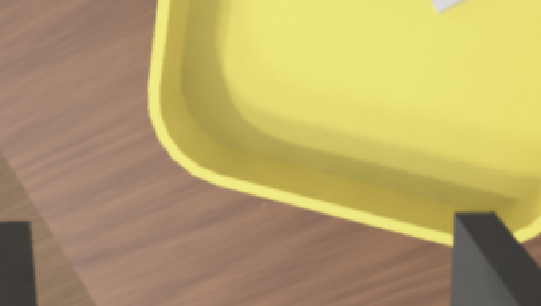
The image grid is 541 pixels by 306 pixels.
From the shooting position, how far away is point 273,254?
38.8cm

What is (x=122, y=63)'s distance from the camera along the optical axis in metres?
0.369

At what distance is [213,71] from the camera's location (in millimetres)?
357

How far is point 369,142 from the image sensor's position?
353 millimetres

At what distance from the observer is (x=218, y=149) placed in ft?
1.194

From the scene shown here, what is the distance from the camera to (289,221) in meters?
0.379

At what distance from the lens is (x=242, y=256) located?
1.287 feet

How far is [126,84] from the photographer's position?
1.221 ft
